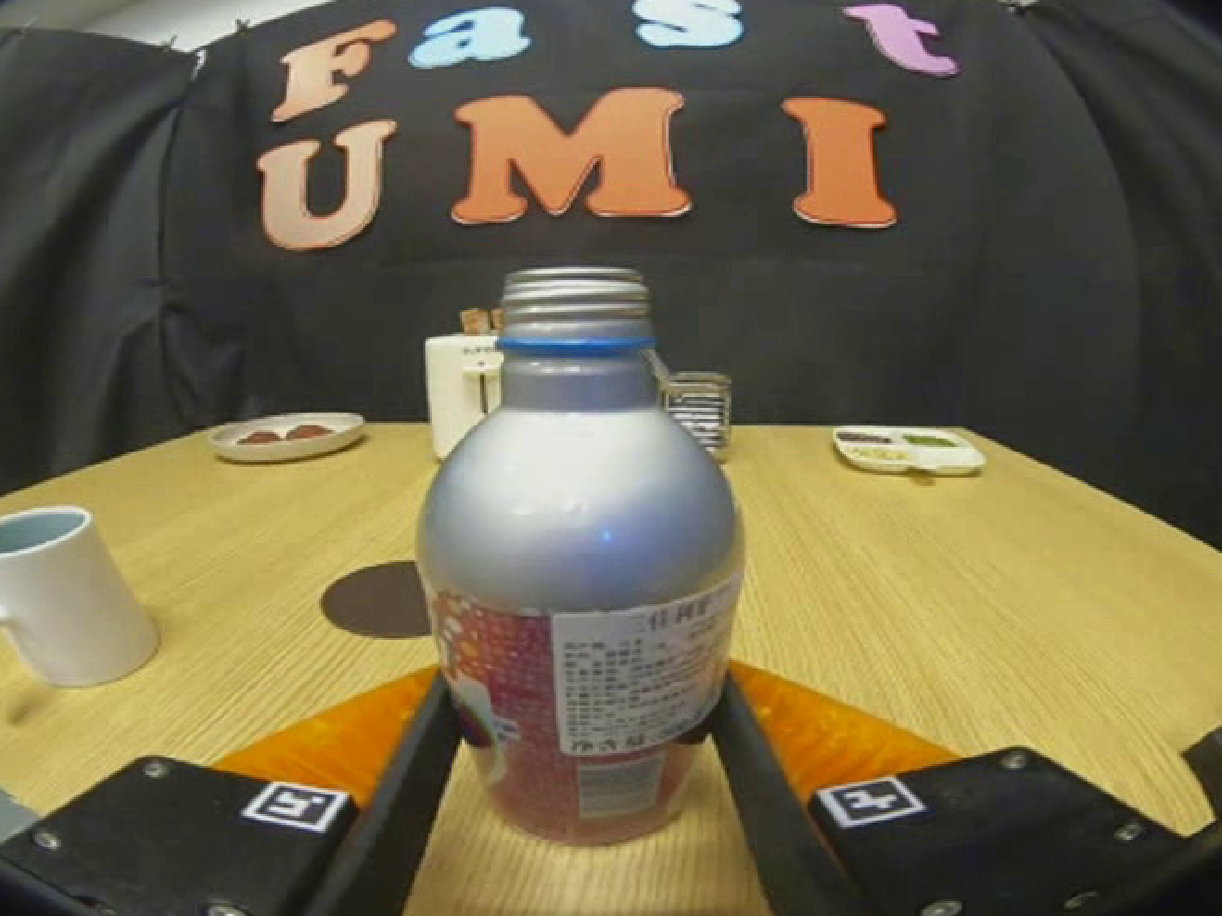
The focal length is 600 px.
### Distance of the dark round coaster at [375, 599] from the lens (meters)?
0.338

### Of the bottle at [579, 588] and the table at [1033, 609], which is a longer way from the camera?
table

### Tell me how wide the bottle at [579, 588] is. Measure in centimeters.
6.2

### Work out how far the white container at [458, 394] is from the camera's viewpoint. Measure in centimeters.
66.7

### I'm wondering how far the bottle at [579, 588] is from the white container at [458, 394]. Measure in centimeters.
59.1

